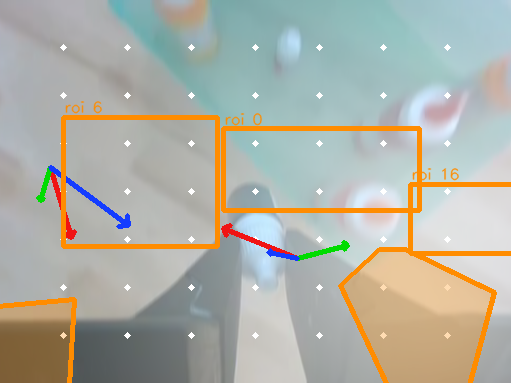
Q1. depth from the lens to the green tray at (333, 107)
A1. 287 millimeters

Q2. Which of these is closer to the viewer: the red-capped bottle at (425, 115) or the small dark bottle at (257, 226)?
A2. the small dark bottle

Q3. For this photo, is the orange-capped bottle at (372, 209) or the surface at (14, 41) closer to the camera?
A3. the orange-capped bottle at (372, 209)

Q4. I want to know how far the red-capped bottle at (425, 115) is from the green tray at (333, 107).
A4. 106 millimeters

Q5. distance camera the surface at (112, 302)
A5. 288 millimeters

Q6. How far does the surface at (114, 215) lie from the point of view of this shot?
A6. 287 millimeters

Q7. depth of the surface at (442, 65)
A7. 287 millimeters

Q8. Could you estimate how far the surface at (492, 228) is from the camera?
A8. 288 millimeters

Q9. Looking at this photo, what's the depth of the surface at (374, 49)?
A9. 287 millimeters

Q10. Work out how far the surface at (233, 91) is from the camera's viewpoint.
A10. 287 millimeters

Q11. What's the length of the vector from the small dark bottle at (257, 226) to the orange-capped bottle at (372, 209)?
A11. 100 millimeters

